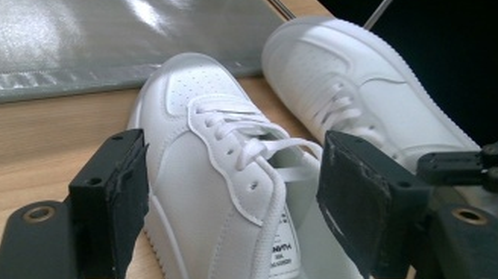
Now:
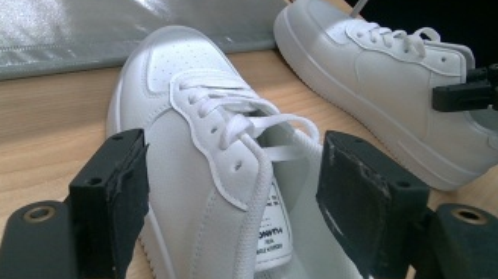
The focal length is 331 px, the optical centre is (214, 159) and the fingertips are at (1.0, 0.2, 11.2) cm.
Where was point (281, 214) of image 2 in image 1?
[290, 231]
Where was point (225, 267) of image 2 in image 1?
[241, 278]
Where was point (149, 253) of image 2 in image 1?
[164, 266]
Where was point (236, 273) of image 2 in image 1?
out of view
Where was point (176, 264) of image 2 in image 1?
[193, 276]
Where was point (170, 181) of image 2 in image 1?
[189, 198]
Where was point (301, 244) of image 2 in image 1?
[308, 261]
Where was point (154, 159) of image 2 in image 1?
[171, 177]
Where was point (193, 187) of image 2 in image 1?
[212, 204]
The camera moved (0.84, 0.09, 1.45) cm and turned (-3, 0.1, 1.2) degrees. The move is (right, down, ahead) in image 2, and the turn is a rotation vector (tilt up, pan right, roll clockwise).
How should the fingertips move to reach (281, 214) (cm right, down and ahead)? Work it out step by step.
In image 1: (290, 231)
Lens distortion: small
Corrected for the turn = (290, 231) rotated by (3, -0.1, -1.2) degrees = (290, 211)
Disparity in x = 290 - 281 = 9 px, too small to triangulate
Depth by eye ≈ 18.8 cm
Right of the camera = (x - centre x) · depth / focal length = (281 - 214) · 18.8 / 331 = 3.8 cm
Down from the camera = (y - centre y) · depth / focal length = (214 - 159) · 18.8 / 331 = 3.1 cm
From the fingertips = (right, down, depth) - fingertips = (3.8, 3.1, 18.8) - (1.0, 0.2, 11.2) = (2.8, 2.9, 7.6) cm
Between the fingers? no
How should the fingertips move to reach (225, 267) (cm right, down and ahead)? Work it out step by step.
In image 1: (241, 278)
Lens distortion: small
Corrected for the turn = (241, 278) rotated by (3, -0.1, -1.2) degrees = (242, 258)
Disparity in x = 242 - 225 = 17 px
Pixels from centre = 242 - 214 = 28 px
Depth = (focal length · move right - pixels from centre · move ahead) / disparity = (331 · 0.84 - 28 · 1.45) / 17 = (278.04 - 40.6) / 17 = 237.44 / 17 = 14.0 cm
Right of the camera = (x - centre x) · depth / focal length = (225 - 214) · 14.0 / 331 = 0.5 cm
Down from the camera = (y - centre y) · depth / focal length = (267 - 159) · 14.0 / 331 = 4.6 cm
From the fingertips = (right, down, depth) - fingertips = (0.5, 4.6, 14.0) - (1.0, 0.2, 11.2) = (-0.5, 4.4, 2.8) cm
Between the fingers? no
